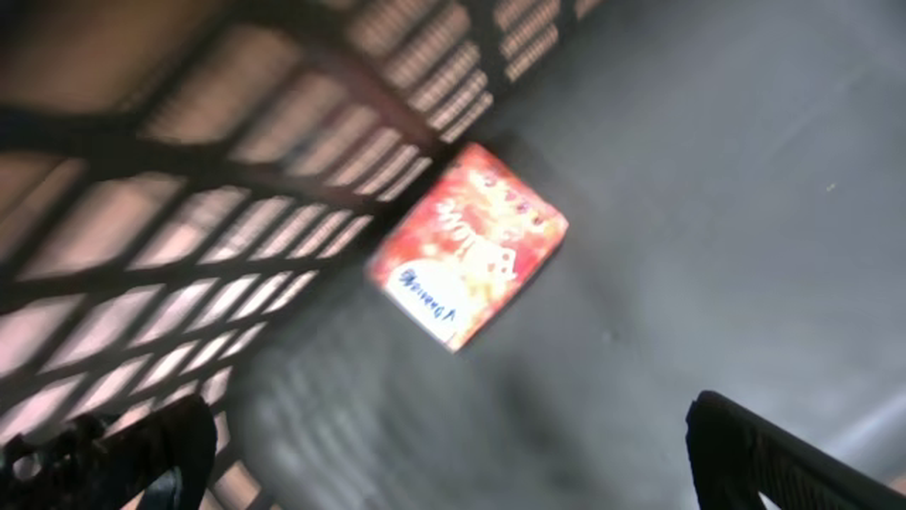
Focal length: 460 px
The distance from the camera to the red foil packet at pixel (470, 245) is 192 mm.
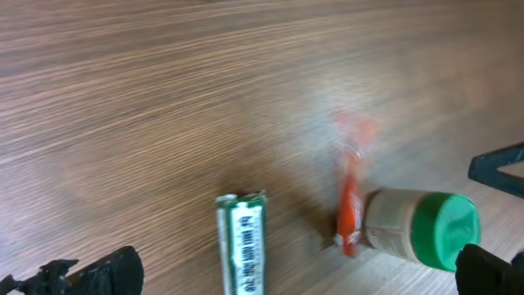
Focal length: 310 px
The distance from the camera to the green-and-white plastic packet at pixel (240, 210) is 214 mm.
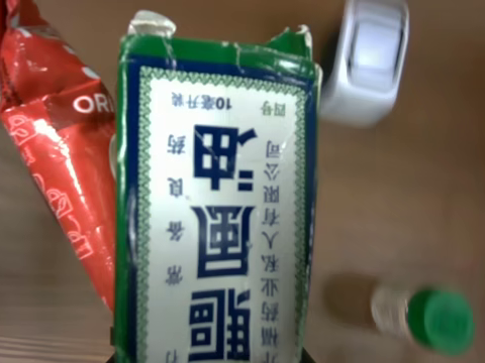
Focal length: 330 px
The distance from the camera to the red foil packet at pixel (56, 101) is 74 mm.
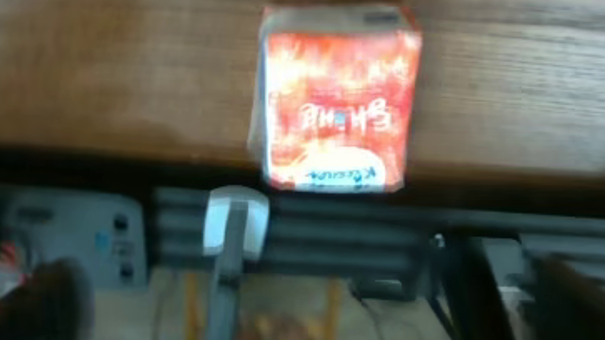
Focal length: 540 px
The distance from the camera to the red foil packet at pixel (339, 50) is 180 mm.
